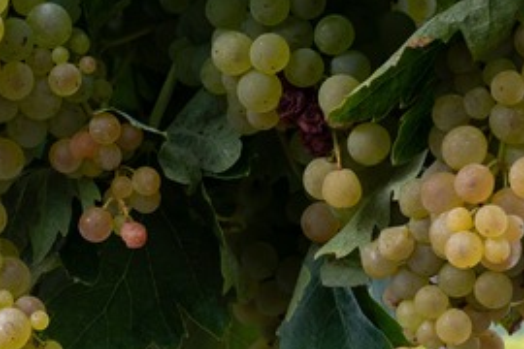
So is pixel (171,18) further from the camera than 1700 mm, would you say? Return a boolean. False
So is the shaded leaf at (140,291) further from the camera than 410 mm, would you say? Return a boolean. True
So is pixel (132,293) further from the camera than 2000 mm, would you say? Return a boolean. False
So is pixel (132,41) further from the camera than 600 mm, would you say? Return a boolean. True
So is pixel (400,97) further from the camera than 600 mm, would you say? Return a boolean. True
